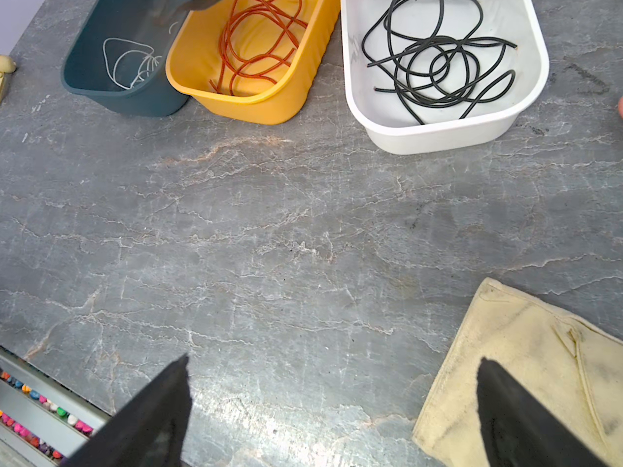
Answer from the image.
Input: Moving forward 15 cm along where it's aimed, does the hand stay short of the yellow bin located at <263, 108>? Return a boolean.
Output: True
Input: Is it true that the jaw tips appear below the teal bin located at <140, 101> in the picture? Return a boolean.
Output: True
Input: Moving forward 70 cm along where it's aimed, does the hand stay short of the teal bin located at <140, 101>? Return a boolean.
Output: False
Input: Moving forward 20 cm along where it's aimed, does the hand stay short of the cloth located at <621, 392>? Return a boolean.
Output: False
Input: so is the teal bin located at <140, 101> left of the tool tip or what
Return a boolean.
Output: True
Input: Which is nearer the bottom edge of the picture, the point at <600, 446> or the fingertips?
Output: The point at <600, 446>
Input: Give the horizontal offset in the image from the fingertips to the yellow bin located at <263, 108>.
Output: 6.6 cm to the left
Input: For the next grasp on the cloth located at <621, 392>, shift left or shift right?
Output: Right
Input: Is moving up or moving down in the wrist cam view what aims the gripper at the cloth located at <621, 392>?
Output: Down
